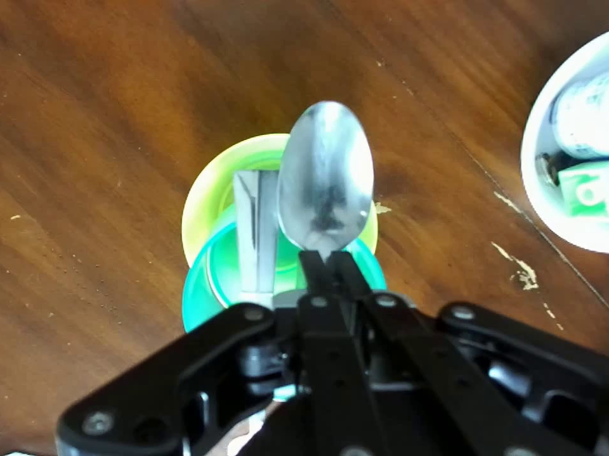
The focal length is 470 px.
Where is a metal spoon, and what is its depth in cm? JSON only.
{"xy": [325, 168], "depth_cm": 16.5}
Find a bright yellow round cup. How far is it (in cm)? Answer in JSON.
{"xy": [255, 154], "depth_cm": 27.9}
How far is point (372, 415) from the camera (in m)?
0.077
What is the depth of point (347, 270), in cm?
15.2
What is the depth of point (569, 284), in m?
0.341
